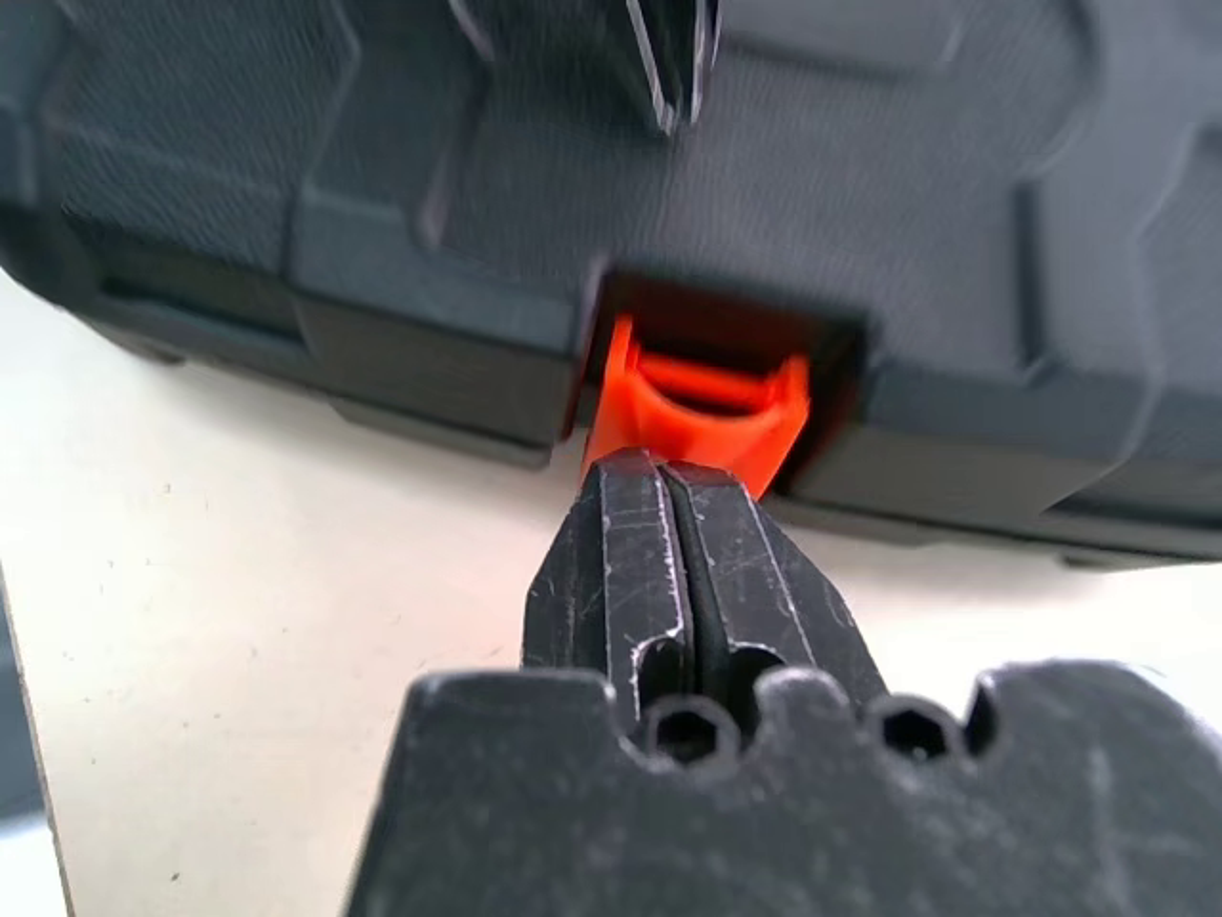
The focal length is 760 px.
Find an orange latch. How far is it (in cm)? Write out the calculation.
Pixel: (732, 421)
Edges: (602, 394), (797, 438)
Size in pixels = sqrt((797 - 602)^2 + (438 - 394)^2) = 200 px
Actual size: about 2.6 cm
Depth = focal length * actual size / size in pixels = 760 * 2.6 / 200 = 9.9 cm
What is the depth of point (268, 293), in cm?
10.4
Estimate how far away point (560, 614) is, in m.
0.067
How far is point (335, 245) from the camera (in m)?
0.099
